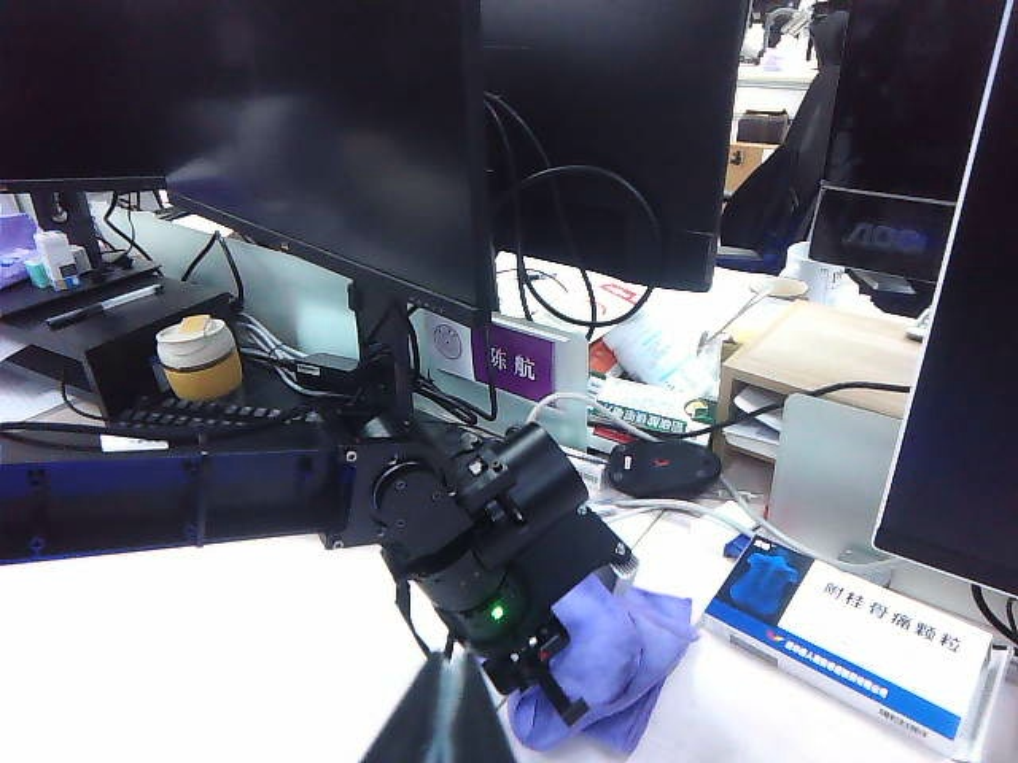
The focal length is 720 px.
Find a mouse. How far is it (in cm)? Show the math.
Position in the image: (673, 468)
Opposite edges: (608, 469), (721, 469)
Size in the image = 721 - 608 = 113 px
Actual size ~ 11.1 cm
Distance = focal length * actual size / size in the image = 720 * 11.1 / 113 = 70.7 cm
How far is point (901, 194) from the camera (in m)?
0.657
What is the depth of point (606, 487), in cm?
75.9
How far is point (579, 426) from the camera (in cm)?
77.6
